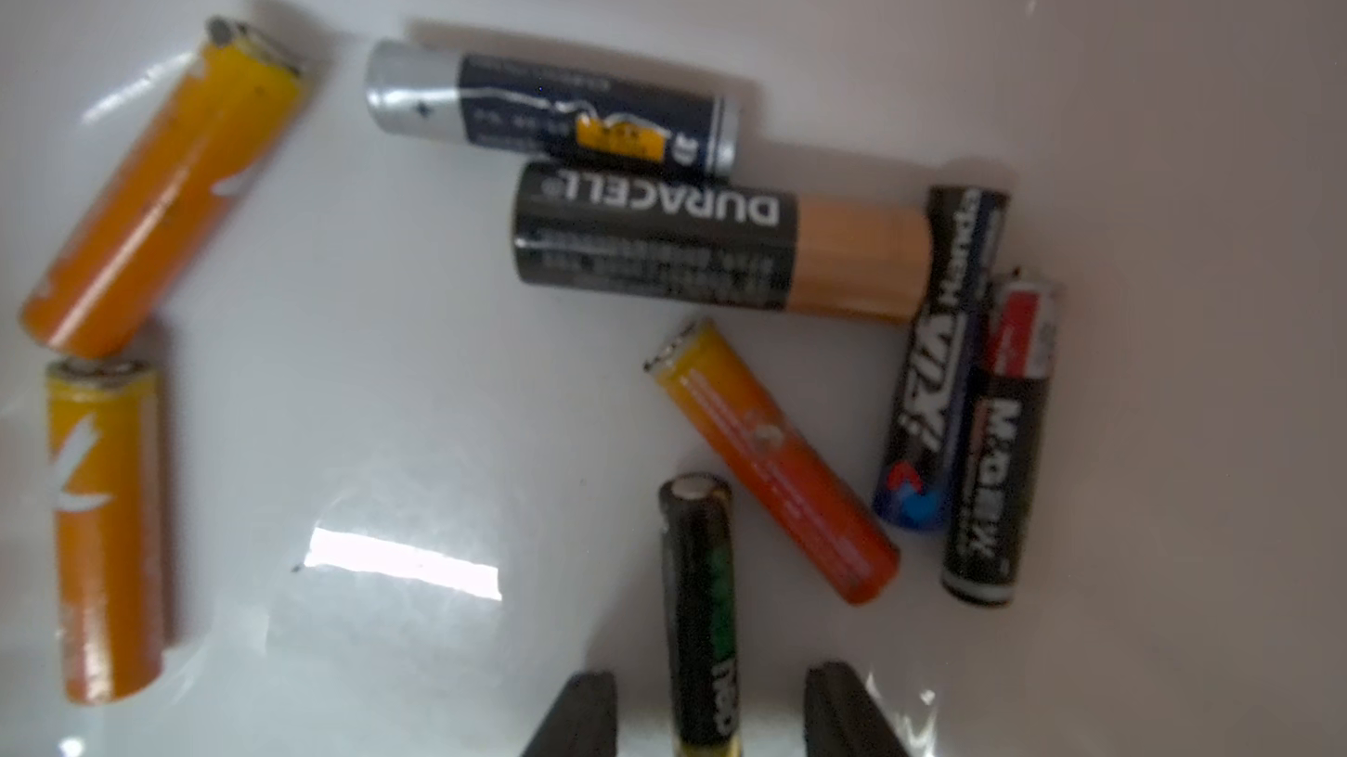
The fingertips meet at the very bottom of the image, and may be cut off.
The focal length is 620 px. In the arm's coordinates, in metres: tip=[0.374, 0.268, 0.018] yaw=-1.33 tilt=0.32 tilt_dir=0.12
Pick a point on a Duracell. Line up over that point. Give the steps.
Duracell: pixel (713, 239)
Spot straight below the gripper: (707, 719)
Offset right in the picture: about -0.001 m
Offset up in the picture: about 0.066 m
Picture right, in the arm's axes = (cos(yaw), sin(yaw)) = (cos(-1.33), sin(-1.33)) = (0.238, -0.971)
Picture up, in the arm's axes = (-sin(yaw), cos(yaw)) = (0.971, 0.238)
Move = offset right * picture right + offset up * picture up = -0.001 * (0.238, -0.971) + 0.066 * (0.971, 0.238) = (0.064, 0.017) m
New position = tip + move = (0.374, 0.268) + (0.064, 0.017) = (0.438, 0.285) m
Distance to move = sqrt(0.064^2 + 0.017^2) = 0.066 m
Lined up to begin with (within 0.02 m)? 0.066 >= 0.02, so no
